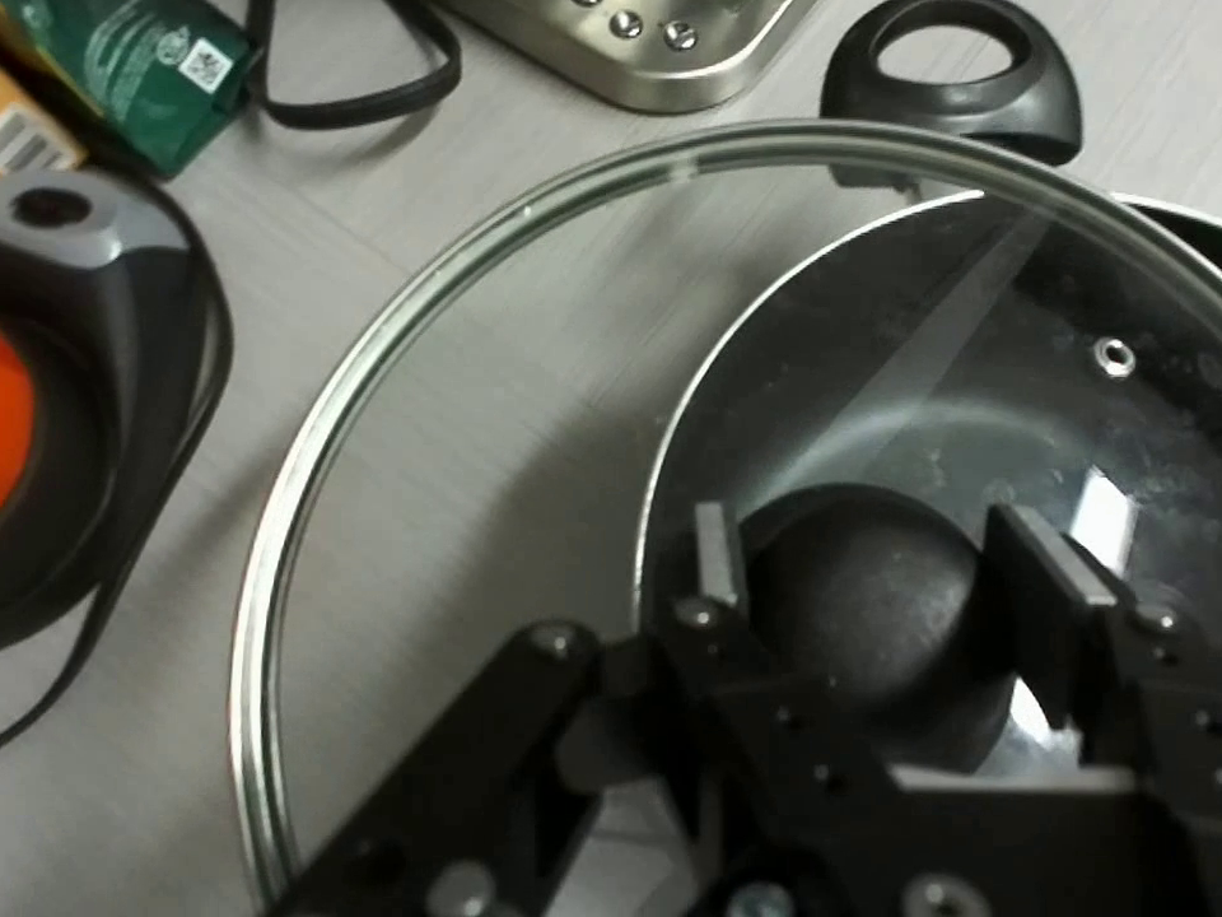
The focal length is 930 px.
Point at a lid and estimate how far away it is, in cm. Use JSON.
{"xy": [447, 530], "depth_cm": 34.5}
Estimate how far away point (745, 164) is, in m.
0.239
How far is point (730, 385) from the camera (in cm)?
22.2
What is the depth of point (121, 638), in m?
0.326
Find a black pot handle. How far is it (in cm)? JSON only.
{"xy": [1012, 110], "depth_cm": 28.8}
